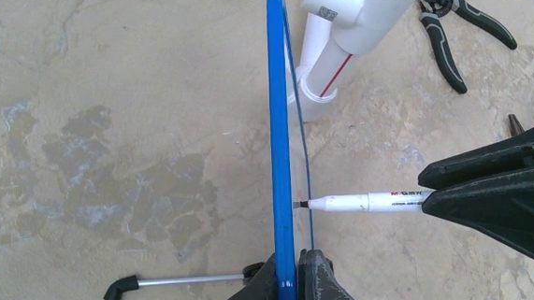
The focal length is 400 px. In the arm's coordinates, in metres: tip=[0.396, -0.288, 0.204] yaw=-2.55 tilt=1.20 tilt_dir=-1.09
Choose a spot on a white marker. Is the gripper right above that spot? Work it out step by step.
White marker: at (397, 201)
Spot straight below the gripper: (241, 298)
Gap right in the image ≈ 0.050 m
Gap up in the image ≈ 0.031 m
Image right, in the arm's axes = (cos(yaw), sin(yaw)) = (cos(-2.55), sin(-2.55)) = (-0.830, -0.558)
Image up, in the arm's axes = (-sin(yaw), cos(yaw)) = (0.558, -0.830)
Move = gap right · image right + gap up · image up = 0.050 · (-0.830, -0.558) + 0.031 · (0.558, -0.830) = (-0.024, -0.054) m
New position = tip + move = (0.396, -0.288) + (-0.024, -0.054) = (0.372, -0.342) m
Distance to move = √((-0.024)² + (-0.054)²) = 0.059 m
Lined up (within 0.02 m)? 0.059 ≥ 0.02, so no
